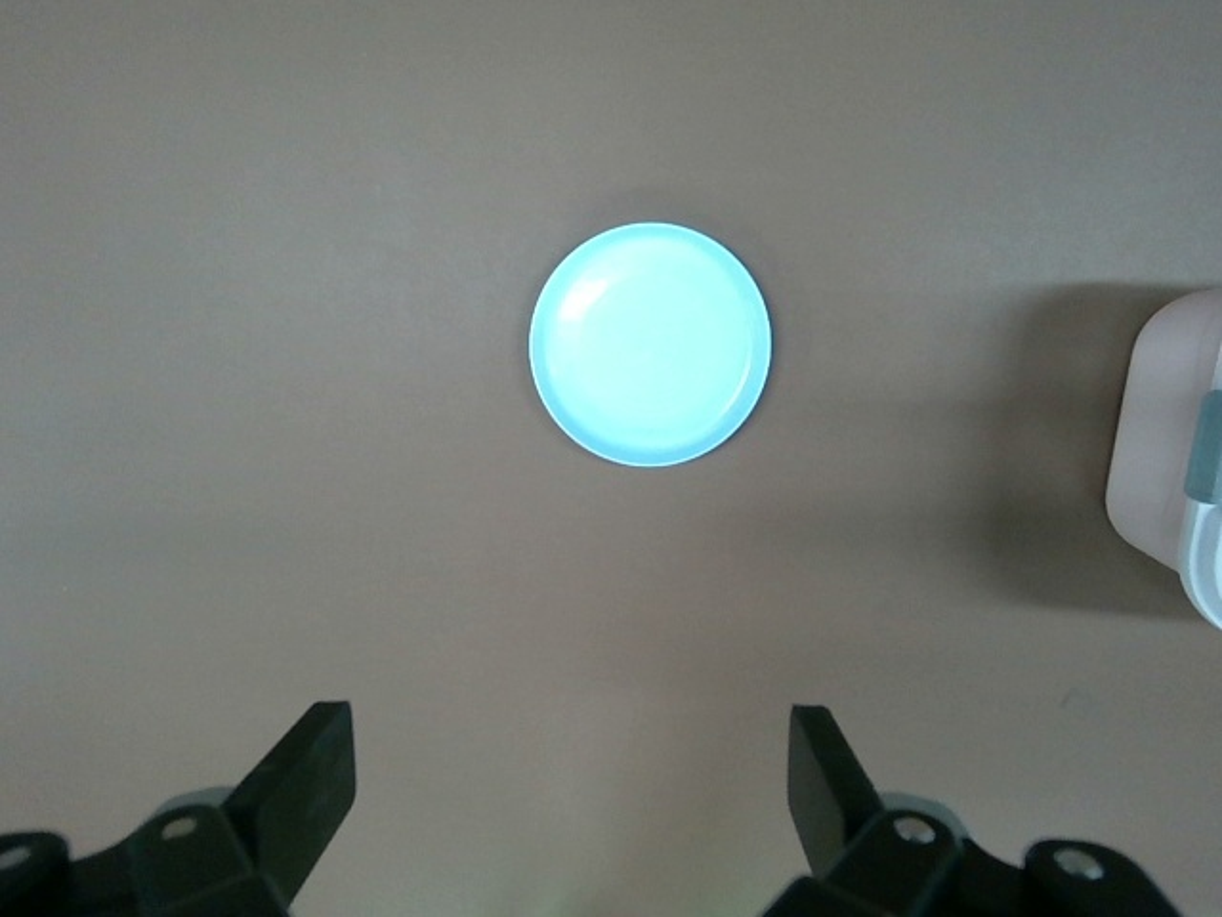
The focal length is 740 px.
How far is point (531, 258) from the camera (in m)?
0.58
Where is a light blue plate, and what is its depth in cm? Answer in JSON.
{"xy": [652, 335], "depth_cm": 57.2}
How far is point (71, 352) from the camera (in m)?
0.62
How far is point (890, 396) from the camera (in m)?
0.58
